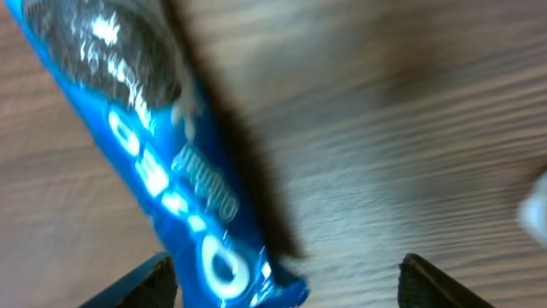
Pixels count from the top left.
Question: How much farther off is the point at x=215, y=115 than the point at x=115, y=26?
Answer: 3.7 centimetres

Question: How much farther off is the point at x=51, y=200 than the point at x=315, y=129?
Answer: 4.3 centimetres

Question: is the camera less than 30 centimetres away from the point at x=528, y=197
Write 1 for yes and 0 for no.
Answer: 1

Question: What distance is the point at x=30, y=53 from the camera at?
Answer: 14.8 centimetres

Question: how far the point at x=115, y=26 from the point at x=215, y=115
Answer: 5.1 centimetres

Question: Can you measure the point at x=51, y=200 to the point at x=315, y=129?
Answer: 14.7 centimetres

